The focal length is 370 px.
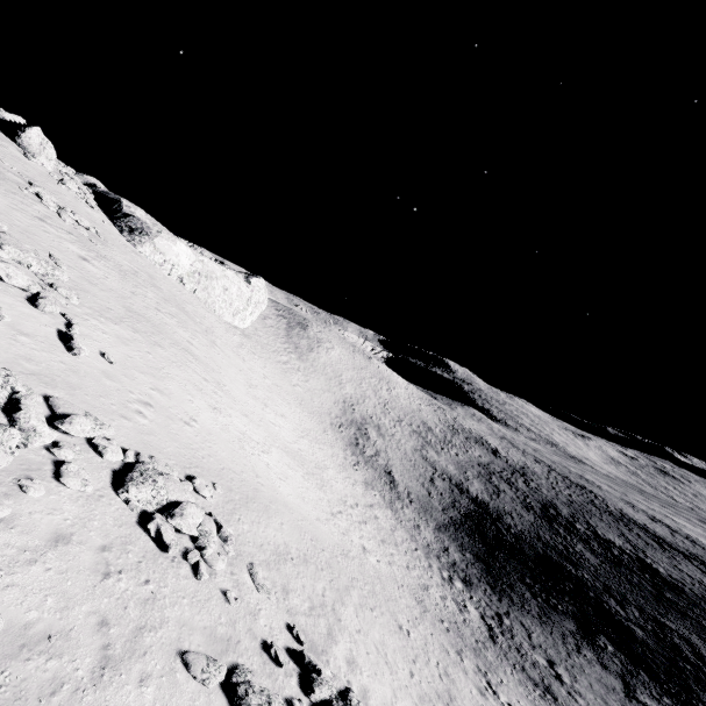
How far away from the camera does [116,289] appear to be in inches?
932

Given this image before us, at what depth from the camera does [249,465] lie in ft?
67.5

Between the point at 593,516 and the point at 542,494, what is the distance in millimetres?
8767

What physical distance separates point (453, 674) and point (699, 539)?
94614 mm

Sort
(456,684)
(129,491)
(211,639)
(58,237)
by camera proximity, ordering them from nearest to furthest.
(211,639) → (129,491) → (456,684) → (58,237)

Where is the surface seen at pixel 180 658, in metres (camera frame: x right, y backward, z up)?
(-3.49, -7.69, -6.21)

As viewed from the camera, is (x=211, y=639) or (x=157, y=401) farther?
(x=157, y=401)

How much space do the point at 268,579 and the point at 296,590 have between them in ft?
5.35

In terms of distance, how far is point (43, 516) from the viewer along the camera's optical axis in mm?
7978

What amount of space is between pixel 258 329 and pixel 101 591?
54.4 m

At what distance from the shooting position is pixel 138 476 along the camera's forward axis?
11.3 m

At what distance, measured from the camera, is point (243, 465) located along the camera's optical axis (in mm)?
19888

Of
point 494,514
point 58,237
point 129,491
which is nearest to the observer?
point 129,491

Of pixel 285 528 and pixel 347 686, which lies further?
pixel 285 528

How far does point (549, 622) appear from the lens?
3202 cm

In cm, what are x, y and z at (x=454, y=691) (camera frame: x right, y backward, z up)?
(449, -1664, -1501)

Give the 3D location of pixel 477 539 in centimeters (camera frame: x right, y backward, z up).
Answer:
(1484, -4444, -2219)

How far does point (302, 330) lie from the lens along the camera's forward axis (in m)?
74.9

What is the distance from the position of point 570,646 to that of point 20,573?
3784 centimetres

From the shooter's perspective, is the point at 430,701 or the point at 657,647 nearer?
the point at 430,701

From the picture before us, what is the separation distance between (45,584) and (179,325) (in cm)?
2505

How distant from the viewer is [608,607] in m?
37.6

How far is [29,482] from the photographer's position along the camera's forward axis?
8.34 metres
